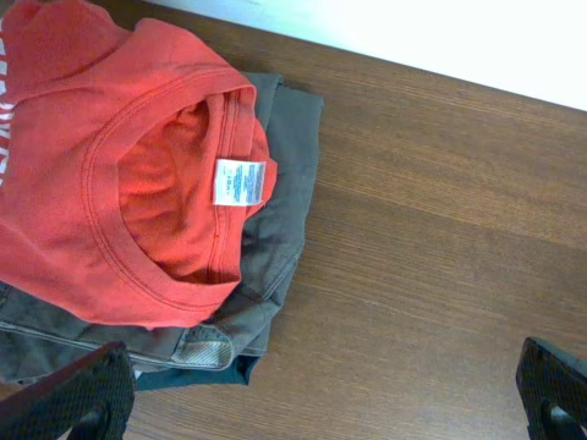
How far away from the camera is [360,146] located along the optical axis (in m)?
0.400

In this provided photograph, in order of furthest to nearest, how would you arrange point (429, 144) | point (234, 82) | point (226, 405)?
point (429, 144) > point (226, 405) > point (234, 82)

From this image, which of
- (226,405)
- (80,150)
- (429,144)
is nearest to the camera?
(80,150)

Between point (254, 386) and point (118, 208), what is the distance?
0.656ft

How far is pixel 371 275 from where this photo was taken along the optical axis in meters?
0.381

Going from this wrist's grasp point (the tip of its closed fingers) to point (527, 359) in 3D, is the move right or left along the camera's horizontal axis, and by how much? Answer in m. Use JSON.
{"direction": "right", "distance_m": 0.047}

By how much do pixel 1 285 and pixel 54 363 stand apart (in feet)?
0.227

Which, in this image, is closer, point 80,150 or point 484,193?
point 80,150

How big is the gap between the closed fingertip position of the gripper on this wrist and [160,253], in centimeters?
21.6

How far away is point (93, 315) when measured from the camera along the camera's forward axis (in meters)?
0.287

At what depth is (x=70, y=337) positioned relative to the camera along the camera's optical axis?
12.16 inches

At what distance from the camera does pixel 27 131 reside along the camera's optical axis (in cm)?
29.2

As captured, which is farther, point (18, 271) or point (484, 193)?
point (484, 193)

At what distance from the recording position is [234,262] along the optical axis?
12.25 inches

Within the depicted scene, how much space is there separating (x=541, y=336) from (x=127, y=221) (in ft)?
1.258

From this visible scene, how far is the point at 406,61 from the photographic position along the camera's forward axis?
1.333ft

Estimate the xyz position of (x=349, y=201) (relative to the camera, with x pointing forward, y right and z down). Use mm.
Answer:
(392, 56, -19)

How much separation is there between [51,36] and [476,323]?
0.423 m

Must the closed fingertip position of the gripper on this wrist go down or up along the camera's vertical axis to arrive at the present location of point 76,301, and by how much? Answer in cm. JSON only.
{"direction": "down", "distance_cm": 2.3}

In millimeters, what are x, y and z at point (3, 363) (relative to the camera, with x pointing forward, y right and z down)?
(309, -212, 105)

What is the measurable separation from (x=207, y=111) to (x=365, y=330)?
9.43 inches

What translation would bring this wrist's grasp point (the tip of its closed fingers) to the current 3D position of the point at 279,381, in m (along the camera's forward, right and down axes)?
(0.275, -0.020, 0.116)

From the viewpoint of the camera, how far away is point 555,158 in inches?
15.35

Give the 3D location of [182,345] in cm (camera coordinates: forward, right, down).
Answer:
(30.7, -8.3, 9.4)

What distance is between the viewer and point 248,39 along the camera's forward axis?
16.60 inches

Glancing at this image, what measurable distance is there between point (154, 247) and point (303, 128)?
0.167m

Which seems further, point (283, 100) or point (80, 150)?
point (283, 100)
